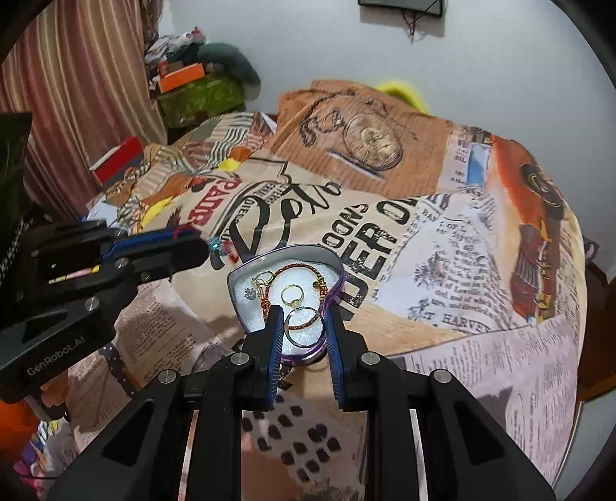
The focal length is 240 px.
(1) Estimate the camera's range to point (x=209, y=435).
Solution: Roughly 45 millimetres from the viewpoint.
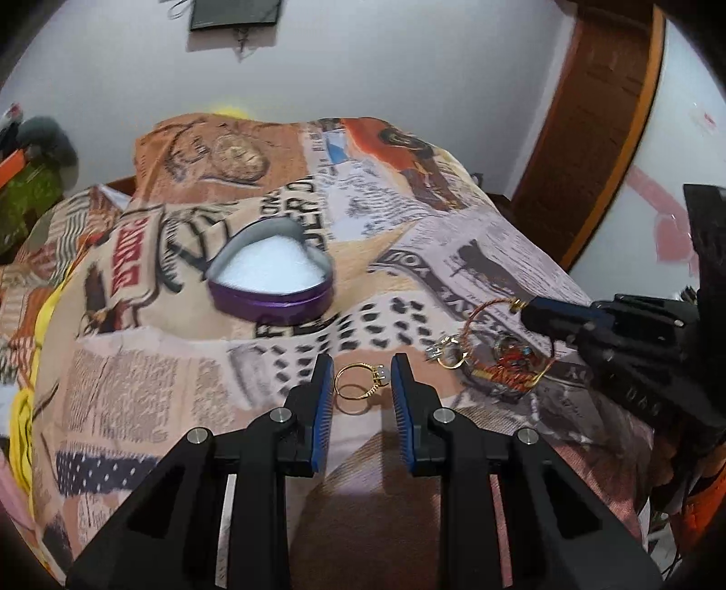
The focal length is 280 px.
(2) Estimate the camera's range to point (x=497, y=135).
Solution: Roughly 1590 millimetres from the viewpoint.
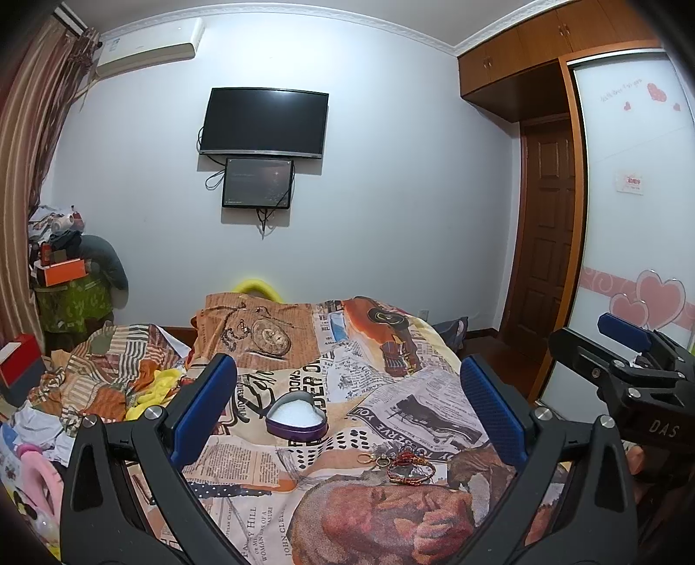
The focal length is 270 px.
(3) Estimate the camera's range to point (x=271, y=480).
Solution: Roughly 275 millimetres from the viewpoint.
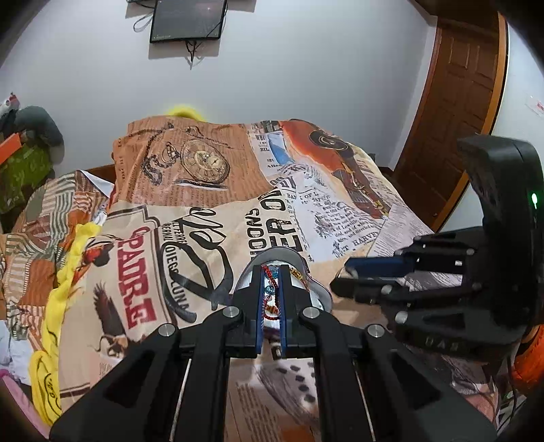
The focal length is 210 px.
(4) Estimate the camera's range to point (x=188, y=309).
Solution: Roughly 191 millimetres from the viewpoint.
